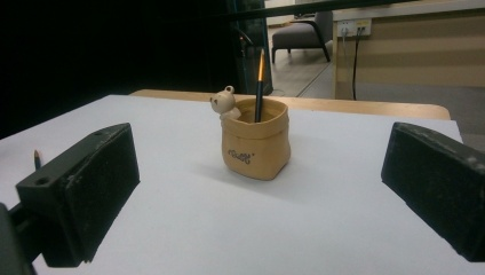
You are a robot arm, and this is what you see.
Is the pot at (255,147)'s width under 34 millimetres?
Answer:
no
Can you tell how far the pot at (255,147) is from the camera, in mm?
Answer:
270 millimetres
